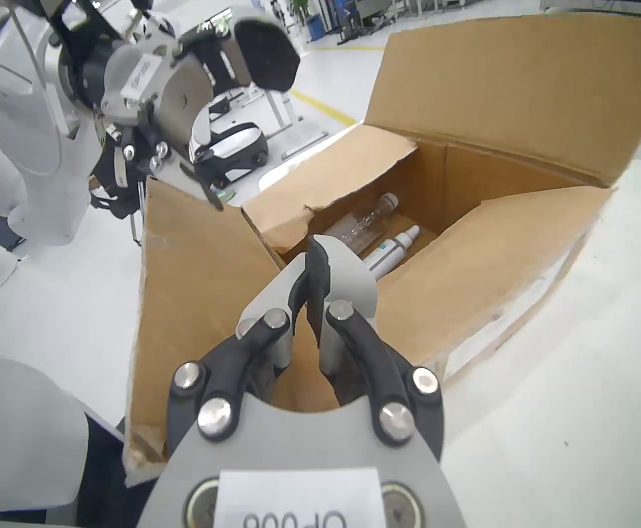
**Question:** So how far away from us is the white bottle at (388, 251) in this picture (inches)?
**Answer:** roughly 14.2 in

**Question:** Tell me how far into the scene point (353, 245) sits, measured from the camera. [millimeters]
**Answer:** roughly 405 mm

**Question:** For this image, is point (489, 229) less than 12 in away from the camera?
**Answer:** yes

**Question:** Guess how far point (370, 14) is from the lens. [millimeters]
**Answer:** roughly 3956 mm

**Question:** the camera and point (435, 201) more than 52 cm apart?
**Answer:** no

